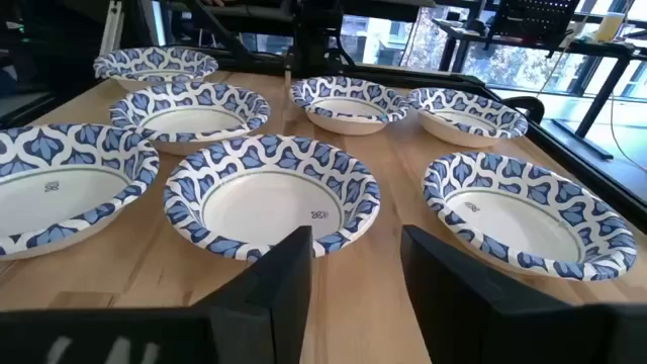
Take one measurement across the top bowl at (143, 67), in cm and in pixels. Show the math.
True size ~ 18.0 cm
Opposite edges: (95, 74), (214, 60)
Size in pixels = sqrt((214 - 95)**2 + (74 - 60)**2) = 120 px
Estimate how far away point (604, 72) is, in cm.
330.0
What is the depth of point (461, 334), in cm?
6.7
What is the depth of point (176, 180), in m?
0.266
